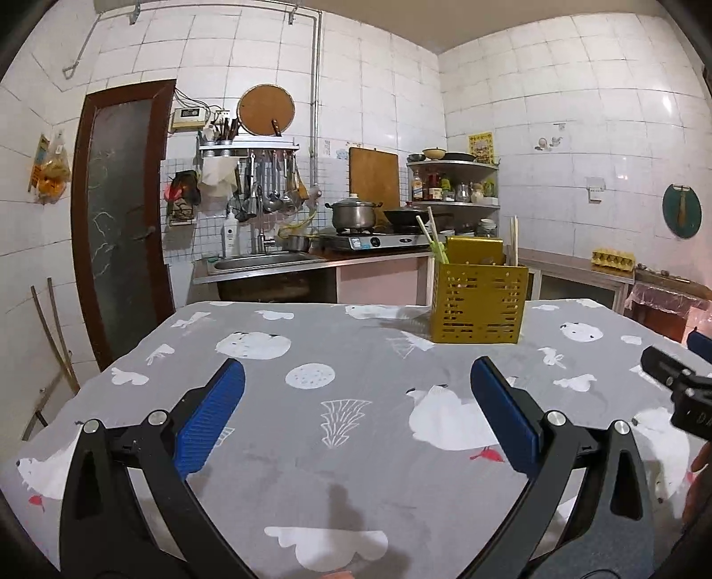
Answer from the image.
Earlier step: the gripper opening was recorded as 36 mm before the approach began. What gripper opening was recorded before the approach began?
The recorded gripper opening was 36 mm.

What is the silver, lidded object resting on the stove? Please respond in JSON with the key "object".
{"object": "cooking pot"}

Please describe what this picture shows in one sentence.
The picture shows a white-tiled kitchen seen from behind a two-fingered gripper, with a covered table in the foreground and a counter holding a sink, a stove and cookware in the background.

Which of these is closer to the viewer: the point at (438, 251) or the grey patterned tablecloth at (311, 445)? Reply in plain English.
the grey patterned tablecloth

